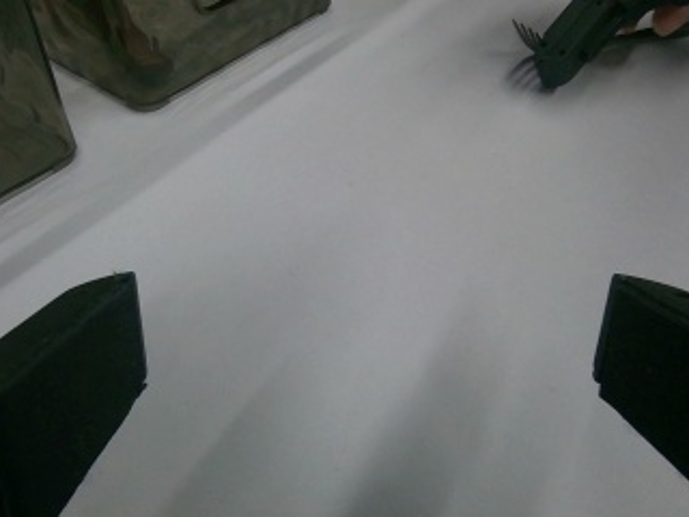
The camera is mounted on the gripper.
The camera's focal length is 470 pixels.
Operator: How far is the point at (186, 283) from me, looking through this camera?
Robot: 15.4 centimetres
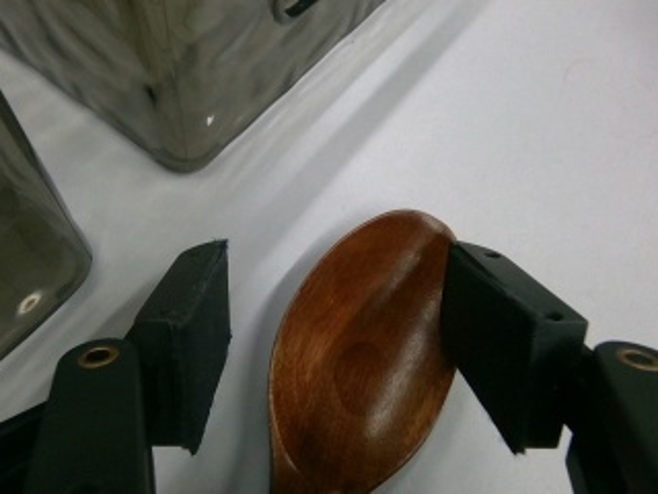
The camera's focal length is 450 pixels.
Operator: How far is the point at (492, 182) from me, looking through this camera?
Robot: 15.0 centimetres
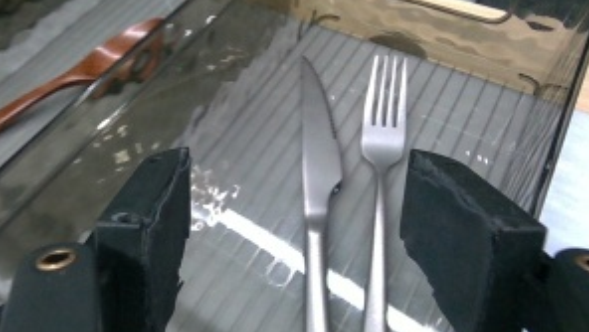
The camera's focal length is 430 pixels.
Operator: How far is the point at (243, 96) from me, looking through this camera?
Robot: 26.3 centimetres
